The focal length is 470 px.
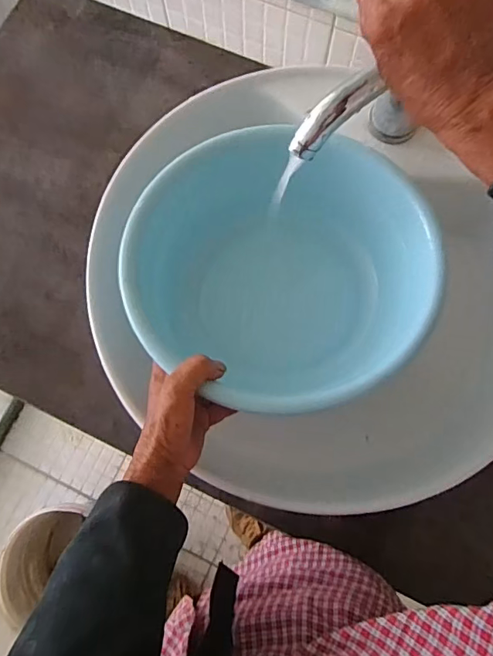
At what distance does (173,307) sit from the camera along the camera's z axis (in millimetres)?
452

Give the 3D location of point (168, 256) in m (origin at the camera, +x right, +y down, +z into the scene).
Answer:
(-0.076, -0.070, 0.460)

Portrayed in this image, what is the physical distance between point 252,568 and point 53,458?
935 mm

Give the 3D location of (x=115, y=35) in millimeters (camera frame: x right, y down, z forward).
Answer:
(-198, -443, 715)

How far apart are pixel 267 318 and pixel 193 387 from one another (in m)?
0.158

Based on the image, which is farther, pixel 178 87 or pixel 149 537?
pixel 178 87

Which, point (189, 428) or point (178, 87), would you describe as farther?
point (178, 87)

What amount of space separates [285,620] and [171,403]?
208 mm

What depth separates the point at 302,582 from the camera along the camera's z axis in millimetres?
448

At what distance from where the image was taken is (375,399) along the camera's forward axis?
1.707ft

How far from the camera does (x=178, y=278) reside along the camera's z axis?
46.8 centimetres

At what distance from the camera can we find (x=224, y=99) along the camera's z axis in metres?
0.511

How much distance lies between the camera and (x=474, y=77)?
0.872ft

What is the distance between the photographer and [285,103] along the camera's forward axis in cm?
51.9

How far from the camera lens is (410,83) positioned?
27.9 centimetres

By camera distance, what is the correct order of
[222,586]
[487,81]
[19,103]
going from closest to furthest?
[487,81]
[222,586]
[19,103]

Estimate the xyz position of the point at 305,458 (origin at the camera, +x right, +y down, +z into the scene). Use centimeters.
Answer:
(6.7, 14.8, 53.8)

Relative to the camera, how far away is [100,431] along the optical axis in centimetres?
57.3

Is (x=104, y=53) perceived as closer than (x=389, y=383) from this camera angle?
No

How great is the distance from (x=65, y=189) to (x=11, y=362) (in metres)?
0.247

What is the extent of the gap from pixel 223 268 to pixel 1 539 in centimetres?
118.2

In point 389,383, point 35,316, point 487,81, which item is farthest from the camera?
point 35,316

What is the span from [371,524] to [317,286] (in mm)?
289
